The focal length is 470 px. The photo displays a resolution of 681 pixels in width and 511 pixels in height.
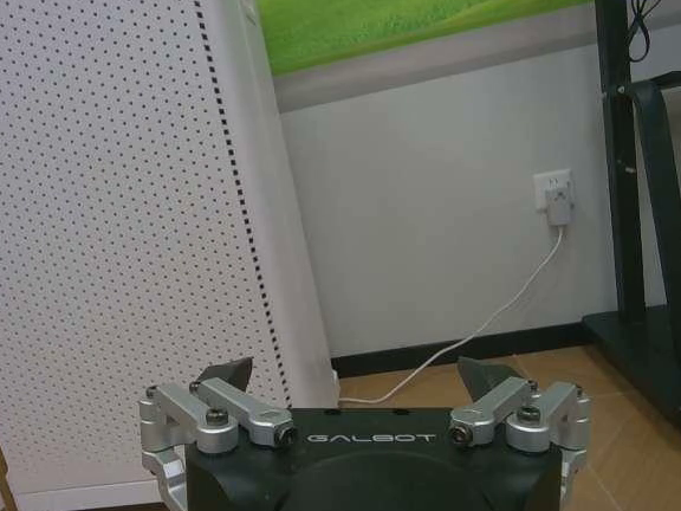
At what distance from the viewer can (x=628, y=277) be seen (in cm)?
97.7

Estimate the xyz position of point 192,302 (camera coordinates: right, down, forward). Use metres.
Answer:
(-0.218, 0.069, 0.677)

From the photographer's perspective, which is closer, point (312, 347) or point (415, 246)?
point (312, 347)

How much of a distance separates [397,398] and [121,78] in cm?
82.9

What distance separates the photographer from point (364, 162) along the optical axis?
1092 millimetres

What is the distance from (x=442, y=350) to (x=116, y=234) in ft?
2.585

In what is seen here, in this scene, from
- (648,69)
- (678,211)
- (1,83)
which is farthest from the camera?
(648,69)

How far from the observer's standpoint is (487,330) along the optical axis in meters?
1.150

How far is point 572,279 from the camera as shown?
1.108 meters

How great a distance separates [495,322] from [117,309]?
85.3cm

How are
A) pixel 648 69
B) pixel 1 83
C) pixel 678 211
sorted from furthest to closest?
pixel 648 69
pixel 678 211
pixel 1 83

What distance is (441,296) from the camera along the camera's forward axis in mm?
1143

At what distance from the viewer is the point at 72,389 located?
2.395ft

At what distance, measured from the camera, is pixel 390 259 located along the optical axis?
113.5 centimetres

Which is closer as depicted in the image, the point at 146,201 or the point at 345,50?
the point at 146,201

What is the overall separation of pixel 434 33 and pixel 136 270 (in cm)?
79.5

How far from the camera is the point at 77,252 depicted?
678 millimetres

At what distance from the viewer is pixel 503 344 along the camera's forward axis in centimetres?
114.9

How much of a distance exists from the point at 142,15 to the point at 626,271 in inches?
39.33

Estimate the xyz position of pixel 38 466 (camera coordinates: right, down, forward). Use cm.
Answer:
(-51.4, 36.0, 77.1)

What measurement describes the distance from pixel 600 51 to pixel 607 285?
524mm

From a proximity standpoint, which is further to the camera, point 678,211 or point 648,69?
point 648,69

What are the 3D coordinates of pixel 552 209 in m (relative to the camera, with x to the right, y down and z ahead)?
(0.477, -0.102, 1.048)
